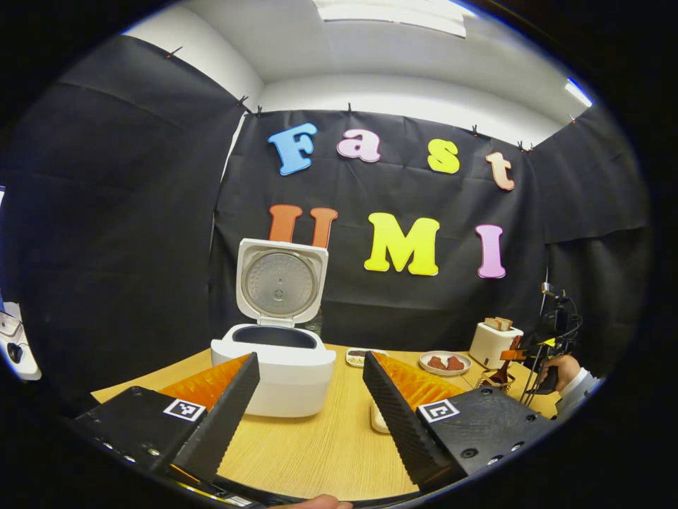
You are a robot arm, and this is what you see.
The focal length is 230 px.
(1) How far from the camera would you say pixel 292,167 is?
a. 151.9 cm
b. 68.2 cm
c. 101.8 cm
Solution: c
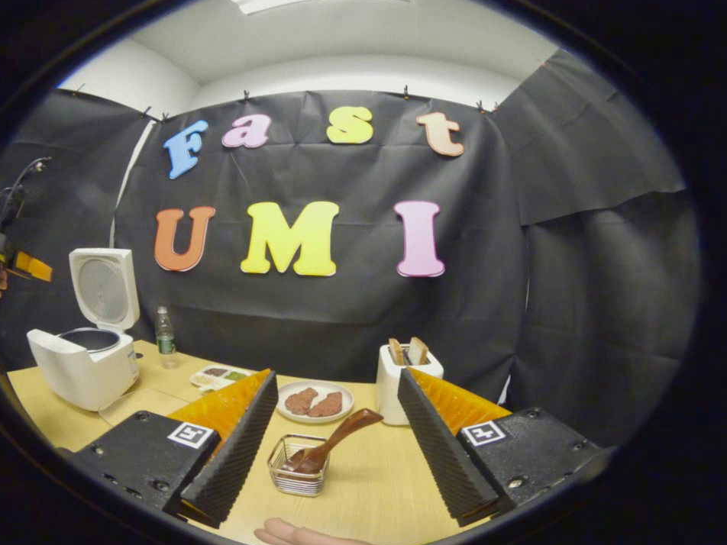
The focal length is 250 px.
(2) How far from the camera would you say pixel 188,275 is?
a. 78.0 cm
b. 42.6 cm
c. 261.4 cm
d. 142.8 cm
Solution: a
